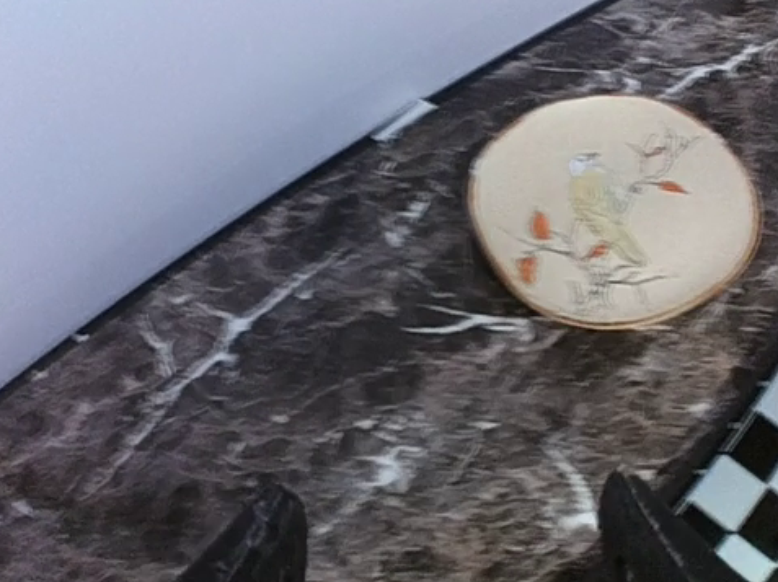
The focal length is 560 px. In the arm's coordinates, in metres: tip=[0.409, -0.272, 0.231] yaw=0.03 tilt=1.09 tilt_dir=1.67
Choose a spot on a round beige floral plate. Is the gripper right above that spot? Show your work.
Round beige floral plate: at (615, 212)
Where the gripper would land: (509, 562)
Offset right in the image ≈ 0.088 m
Offset up in the image ≈ 0.219 m
Image right, in the arm's axes = (cos(yaw), sin(yaw)) = (cos(0.03), sin(0.03)) = (1.000, 0.030)
Image up, in the arm's axes = (-sin(yaw), cos(yaw)) = (-0.030, 1.000)
Move = offset right × image right + offset up × image up = 0.088 × (1.000, 0.030) + 0.219 × (-0.030, 1.000) = (0.081, 0.222) m
Goal = tip + move = (0.409, -0.272) + (0.081, 0.222) = (0.490, -0.050) m
Length of the move = √(0.081² + 0.222²) = 0.236 m
Lined up (within 0.02 m)? 0.236 ≥ 0.02, so no
